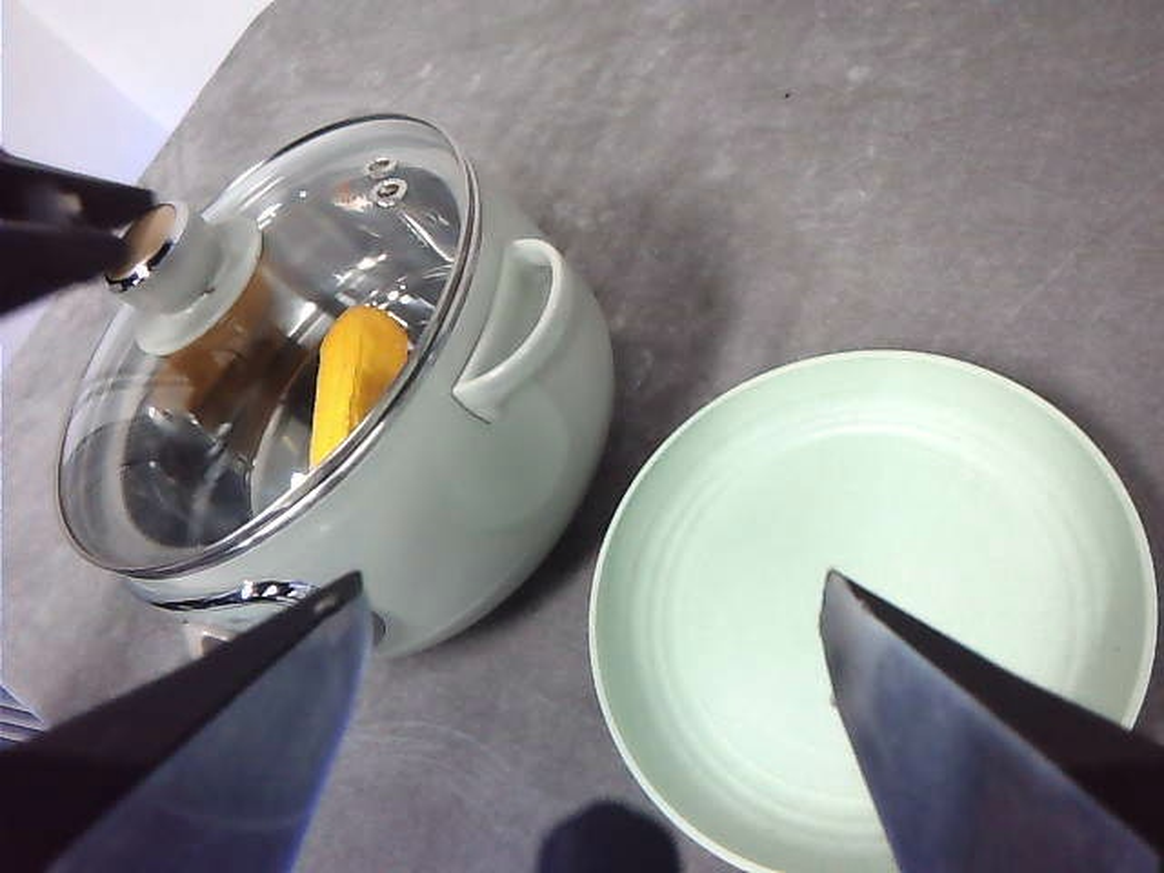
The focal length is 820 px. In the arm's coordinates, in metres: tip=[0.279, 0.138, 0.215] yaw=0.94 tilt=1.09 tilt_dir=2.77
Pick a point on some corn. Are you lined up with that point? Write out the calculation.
Corn: at (355, 379)
Where the gripper would land if lowered straight down: (854, 842)
Offset right in the image: about -0.186 m
Offset up in the image: about 0.206 m
Image right, in the arm's axes = (cos(yaw), sin(yaw)) = (cos(0.94), sin(0.94)) = (0.590, 0.808)
Image up, in the arm's axes = (-sin(yaw), cos(yaw)) = (-0.808, 0.590)
Move = offset right * image right + offset up * image up = -0.186 * (0.590, 0.808) + 0.206 * (-0.808, 0.590) = (-0.276, -0.029) m
Target = tip + move = (0.279, 0.138) + (-0.276, -0.029) = (0.003, 0.109) m
Distance to move = sqrt((-0.276)^2 + (-0.029)^2) = 0.278 m
Lined up (within 0.02 m)? 0.278 >= 0.02, so no
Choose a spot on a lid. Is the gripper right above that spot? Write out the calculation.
Lid: at (275, 326)
Where the gripper would land if lowered straight down: (854, 842)
Offset right in the image: about -0.243 m
Offset up in the image: about 0.256 m
Image right, in the arm's axes = (cos(yaw), sin(yaw)) = (cos(0.94), sin(0.94)) = (0.590, 0.808)
Image up, in the arm's axes = (-sin(yaw), cos(yaw)) = (-0.808, 0.590)
Move = offset right * image right + offset up * image up = -0.243 * (0.590, 0.808) + 0.256 * (-0.808, 0.590) = (-0.350, -0.045) m
Target = tip + move = (0.279, 0.138) + (-0.350, -0.045) = (-0.071, 0.093) m
Distance to move = sqrt((-0.350)^2 + (-0.045)^2) = 0.353 m
Lined up (within 0.02 m)? 0.353 >= 0.02, so no
